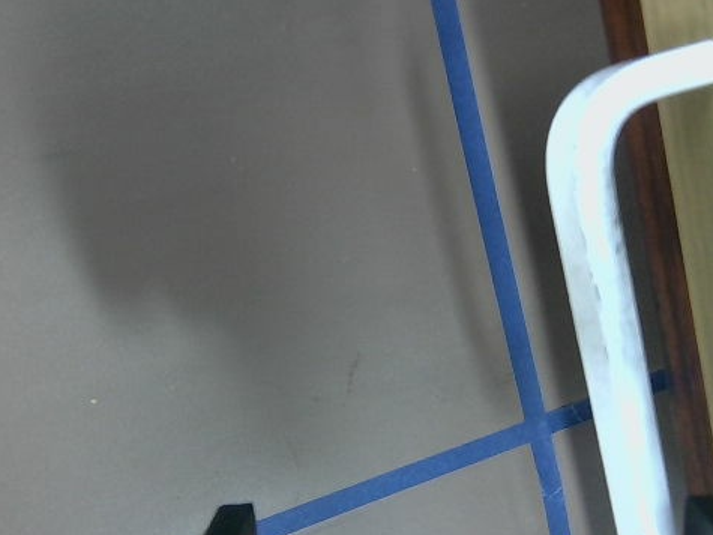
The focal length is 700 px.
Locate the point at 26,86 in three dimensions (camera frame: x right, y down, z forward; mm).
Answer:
(-107, -59, 235)

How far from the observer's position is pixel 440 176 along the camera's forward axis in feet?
0.886

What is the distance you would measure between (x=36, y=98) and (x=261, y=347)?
0.372 feet

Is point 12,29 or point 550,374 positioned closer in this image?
point 12,29

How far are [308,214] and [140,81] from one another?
72 millimetres

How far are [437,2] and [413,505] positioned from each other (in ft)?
0.657

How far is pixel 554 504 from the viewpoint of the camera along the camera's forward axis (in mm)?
303

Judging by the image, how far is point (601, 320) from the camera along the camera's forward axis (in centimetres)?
13.9

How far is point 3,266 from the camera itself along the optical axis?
0.241m

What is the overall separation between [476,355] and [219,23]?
0.159 metres

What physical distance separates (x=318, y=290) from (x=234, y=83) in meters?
0.081

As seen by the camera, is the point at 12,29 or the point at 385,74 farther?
the point at 385,74

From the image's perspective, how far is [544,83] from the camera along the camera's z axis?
274 mm

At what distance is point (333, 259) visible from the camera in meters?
0.265

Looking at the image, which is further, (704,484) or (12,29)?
(12,29)

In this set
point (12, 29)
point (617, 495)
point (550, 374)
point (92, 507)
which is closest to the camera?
point (617, 495)

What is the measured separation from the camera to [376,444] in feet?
0.919

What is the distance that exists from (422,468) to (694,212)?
6.49 inches

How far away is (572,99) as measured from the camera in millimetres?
141

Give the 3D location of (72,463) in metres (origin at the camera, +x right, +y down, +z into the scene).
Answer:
(-0.100, 0.070, 0.255)

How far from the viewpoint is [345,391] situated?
10.79 inches

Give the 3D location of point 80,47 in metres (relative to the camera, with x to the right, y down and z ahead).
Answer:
(-0.091, -0.072, 0.236)

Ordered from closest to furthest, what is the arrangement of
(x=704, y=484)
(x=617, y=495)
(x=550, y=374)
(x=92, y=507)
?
1. (x=617, y=495)
2. (x=704, y=484)
3. (x=92, y=507)
4. (x=550, y=374)
